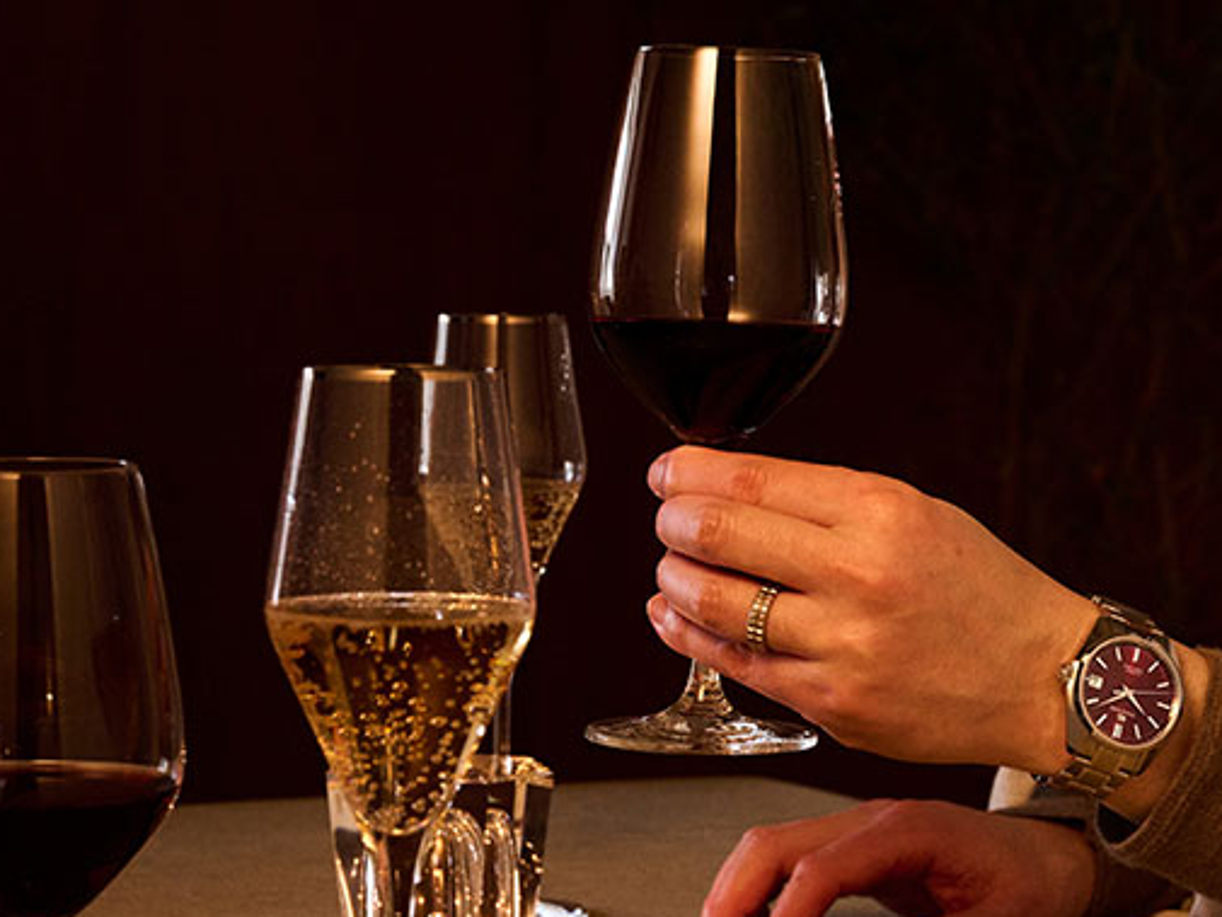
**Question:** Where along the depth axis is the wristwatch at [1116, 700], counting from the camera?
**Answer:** 120 cm

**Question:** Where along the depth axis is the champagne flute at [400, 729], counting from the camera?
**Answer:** 95 cm

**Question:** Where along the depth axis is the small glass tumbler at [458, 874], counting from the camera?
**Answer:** 133 cm

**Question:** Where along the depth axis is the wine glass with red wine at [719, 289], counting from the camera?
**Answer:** 118 cm

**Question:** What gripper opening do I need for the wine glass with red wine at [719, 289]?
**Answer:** 8 cm

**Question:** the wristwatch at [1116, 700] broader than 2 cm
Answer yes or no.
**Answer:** Yes

